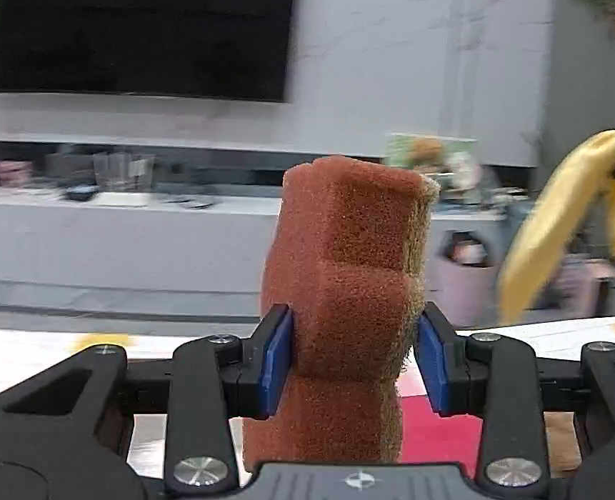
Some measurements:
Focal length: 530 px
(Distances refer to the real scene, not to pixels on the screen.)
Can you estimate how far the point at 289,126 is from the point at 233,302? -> Looks like 68.6 centimeters.
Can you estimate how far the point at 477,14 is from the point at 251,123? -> Looks like 102.7 centimeters.
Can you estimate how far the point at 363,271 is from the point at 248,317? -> Looks like 163.3 centimeters.
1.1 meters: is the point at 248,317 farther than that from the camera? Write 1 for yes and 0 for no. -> 1
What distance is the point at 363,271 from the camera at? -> Depth: 13.0 centimeters.
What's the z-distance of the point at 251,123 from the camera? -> About 195.1 centimeters from the camera.
